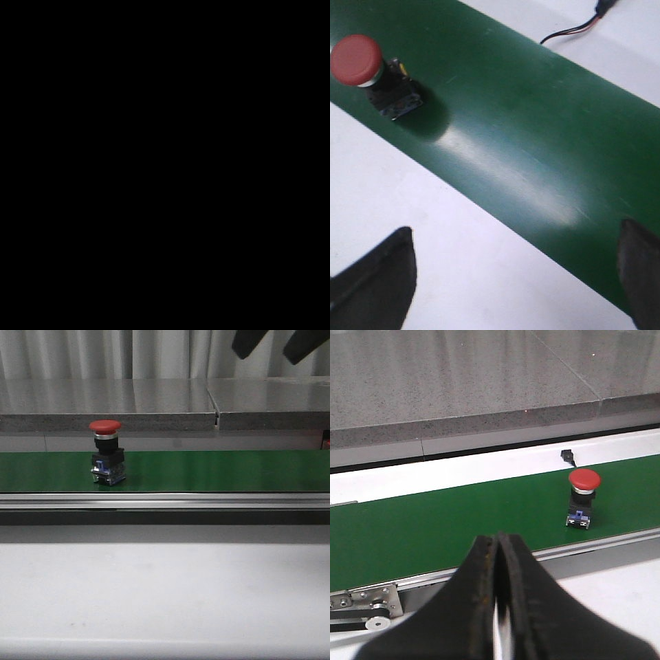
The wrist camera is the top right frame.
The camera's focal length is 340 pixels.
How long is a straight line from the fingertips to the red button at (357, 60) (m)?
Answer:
0.160
